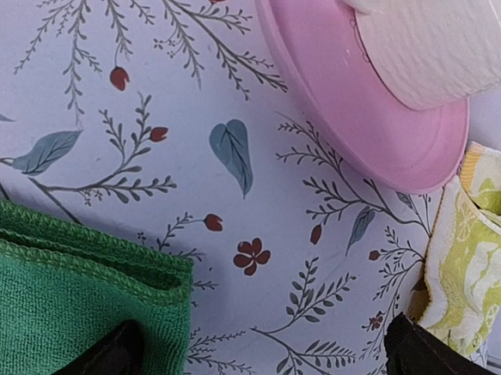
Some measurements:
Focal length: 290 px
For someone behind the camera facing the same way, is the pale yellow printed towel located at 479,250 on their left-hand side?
No
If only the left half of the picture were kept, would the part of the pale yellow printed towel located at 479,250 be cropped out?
Yes
